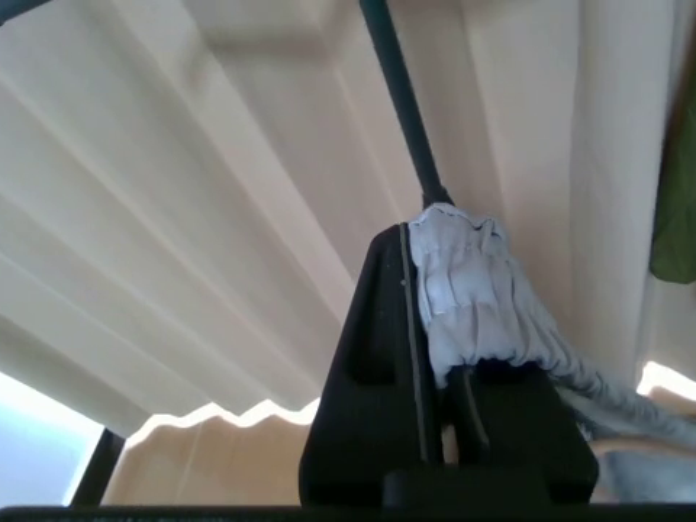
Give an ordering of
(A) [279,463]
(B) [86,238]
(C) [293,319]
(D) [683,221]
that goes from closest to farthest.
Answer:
(D) [683,221] < (B) [86,238] < (C) [293,319] < (A) [279,463]

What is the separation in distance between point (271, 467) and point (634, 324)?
3.380ft

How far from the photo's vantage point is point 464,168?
694 mm

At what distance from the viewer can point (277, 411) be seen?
1423mm

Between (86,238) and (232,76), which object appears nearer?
(232,76)

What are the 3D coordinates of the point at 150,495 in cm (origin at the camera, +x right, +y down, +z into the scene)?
(-59.1, 70.6, 146.8)

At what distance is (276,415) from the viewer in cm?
146.1

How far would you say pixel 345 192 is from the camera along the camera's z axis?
0.73m

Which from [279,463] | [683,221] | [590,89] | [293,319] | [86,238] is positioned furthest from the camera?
[279,463]

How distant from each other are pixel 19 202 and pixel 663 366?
1.25 metres

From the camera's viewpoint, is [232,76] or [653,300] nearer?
[232,76]

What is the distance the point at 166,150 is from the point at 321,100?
0.782ft

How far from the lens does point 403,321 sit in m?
0.09

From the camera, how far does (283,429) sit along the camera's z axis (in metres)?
1.42

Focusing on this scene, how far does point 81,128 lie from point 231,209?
22.7 centimetres

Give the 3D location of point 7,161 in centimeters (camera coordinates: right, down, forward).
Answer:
(-46.2, -13.6, 68.1)

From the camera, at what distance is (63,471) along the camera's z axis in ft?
4.75

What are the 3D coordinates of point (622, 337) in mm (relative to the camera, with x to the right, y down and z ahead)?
(502, 139, 825)

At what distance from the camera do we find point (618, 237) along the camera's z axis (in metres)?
0.65

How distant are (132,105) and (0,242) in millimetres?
355

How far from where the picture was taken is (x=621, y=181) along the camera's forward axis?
568 mm

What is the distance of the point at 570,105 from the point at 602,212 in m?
0.16

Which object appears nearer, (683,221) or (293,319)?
(683,221)
